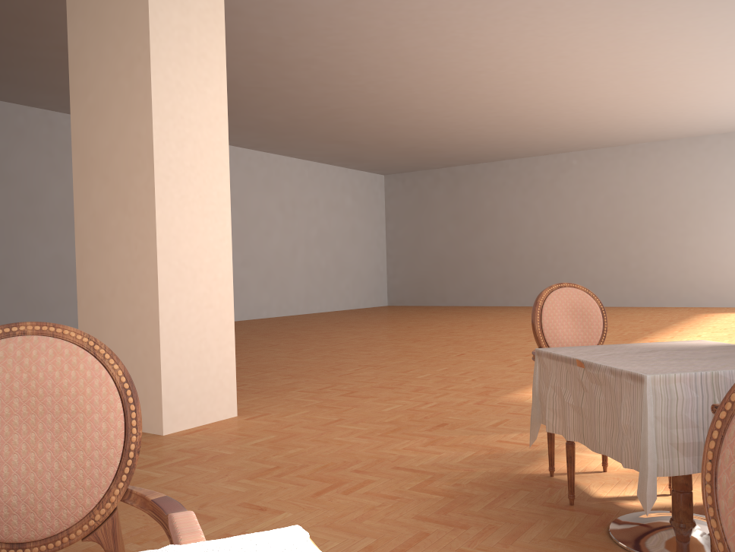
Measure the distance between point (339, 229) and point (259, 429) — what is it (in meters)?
14.6

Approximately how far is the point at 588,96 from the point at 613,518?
414 inches

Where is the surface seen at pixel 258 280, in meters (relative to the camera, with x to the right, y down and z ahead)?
(-2.60, 0.12, 16.06)

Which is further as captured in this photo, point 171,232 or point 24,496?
point 171,232

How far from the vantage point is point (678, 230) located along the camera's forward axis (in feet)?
52.6

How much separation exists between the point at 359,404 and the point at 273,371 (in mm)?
2129

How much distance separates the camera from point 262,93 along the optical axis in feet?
36.4

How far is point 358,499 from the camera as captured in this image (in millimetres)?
2985

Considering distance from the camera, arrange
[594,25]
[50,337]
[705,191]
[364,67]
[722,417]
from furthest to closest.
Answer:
[705,191] → [364,67] → [594,25] → [50,337] → [722,417]

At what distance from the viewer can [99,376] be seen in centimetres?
123

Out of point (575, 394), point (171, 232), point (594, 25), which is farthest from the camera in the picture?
point (594, 25)

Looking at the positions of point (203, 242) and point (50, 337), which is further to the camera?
point (203, 242)

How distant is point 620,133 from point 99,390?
1566cm

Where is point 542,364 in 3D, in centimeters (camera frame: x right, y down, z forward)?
(70, 36, 269)

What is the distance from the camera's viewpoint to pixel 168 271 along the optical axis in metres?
4.38

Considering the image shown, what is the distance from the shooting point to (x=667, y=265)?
1619 centimetres

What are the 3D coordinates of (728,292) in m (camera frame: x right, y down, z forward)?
(8.31, 0.38, 15.46)

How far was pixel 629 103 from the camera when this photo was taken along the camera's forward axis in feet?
40.7

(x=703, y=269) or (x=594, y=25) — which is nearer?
(x=594, y=25)

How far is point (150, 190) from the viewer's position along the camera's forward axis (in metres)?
4.33

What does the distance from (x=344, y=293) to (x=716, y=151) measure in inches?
390

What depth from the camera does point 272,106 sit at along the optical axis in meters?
11.9

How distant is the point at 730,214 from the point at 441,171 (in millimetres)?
7636
